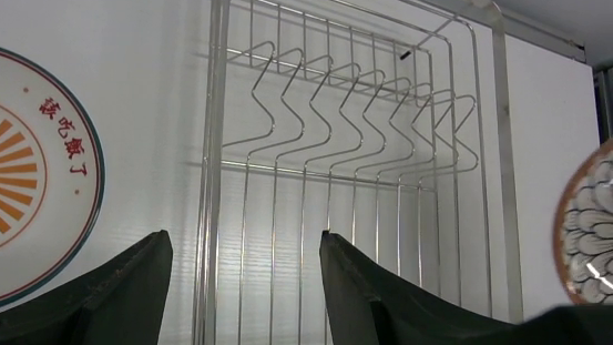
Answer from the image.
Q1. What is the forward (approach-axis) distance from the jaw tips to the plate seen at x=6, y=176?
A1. Approx. 0.137 m

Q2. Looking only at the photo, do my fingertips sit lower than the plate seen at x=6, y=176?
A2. Yes

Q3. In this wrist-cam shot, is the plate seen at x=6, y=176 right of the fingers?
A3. No

